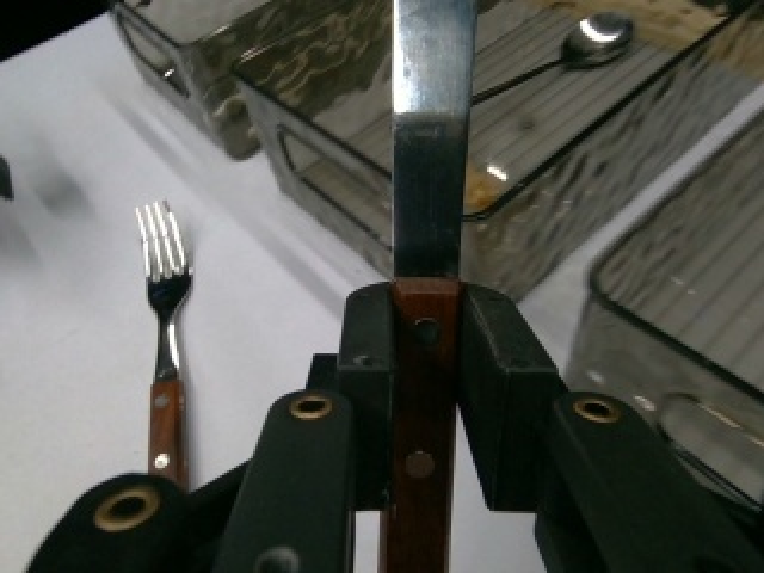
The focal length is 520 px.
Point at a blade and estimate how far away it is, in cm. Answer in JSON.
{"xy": [433, 22], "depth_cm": 8.2}
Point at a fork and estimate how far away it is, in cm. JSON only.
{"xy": [165, 261], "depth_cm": 27.8}
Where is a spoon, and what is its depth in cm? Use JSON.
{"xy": [595, 41], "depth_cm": 31.1}
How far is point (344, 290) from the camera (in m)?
0.248
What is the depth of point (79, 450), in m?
0.220
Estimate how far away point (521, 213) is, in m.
0.176
